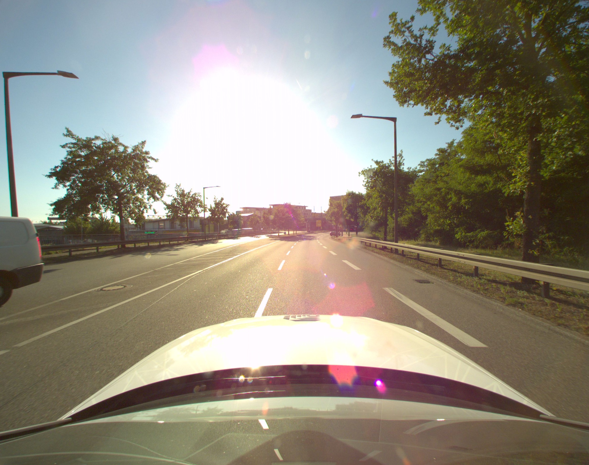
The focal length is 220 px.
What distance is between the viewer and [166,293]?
5761 millimetres

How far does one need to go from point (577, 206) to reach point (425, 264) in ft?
29.9

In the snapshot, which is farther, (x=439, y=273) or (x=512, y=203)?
(x=512, y=203)

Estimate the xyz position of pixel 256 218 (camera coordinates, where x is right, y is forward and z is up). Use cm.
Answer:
(-1285, 6696, 388)

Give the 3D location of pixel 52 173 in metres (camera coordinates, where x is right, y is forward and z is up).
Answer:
(-17.17, 15.39, 3.96)

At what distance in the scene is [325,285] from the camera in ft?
20.5

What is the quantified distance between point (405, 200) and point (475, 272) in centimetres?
1082

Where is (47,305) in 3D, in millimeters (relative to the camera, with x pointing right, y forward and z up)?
(-5502, 4826, -1611)

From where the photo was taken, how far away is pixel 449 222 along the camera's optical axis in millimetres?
18758

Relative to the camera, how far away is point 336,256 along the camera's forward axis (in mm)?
13938

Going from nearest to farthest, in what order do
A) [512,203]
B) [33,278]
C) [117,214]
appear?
[33,278], [512,203], [117,214]

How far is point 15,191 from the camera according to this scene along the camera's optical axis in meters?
9.92

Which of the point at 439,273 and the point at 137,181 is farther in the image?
the point at 137,181

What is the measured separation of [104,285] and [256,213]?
6069 centimetres

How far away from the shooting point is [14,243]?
494 cm

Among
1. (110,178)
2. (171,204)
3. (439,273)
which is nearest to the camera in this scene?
(439,273)

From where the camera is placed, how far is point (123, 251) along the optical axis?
1612cm

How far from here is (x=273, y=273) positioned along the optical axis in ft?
27.3

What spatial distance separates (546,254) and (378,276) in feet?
34.0

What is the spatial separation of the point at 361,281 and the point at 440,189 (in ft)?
40.3

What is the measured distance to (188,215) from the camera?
3071cm

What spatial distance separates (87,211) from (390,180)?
2210 centimetres
